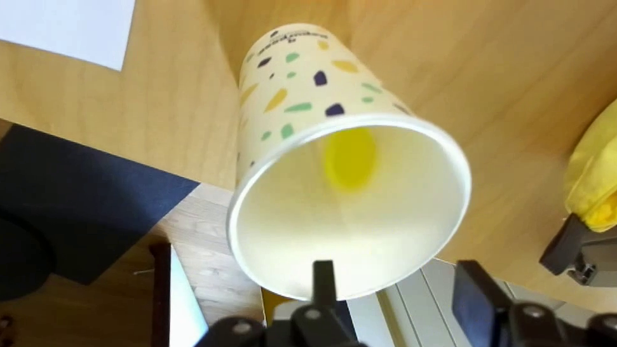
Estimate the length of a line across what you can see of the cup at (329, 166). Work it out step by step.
Actual size ≈ 8.2 cm
Edges: (242, 268), (392, 94)
Size in the image = sqrt((392 - 242)^2 + (268 - 94)^2) = 230 px
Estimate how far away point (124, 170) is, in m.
1.149
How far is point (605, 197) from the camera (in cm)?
26.9
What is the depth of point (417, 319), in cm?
114.5
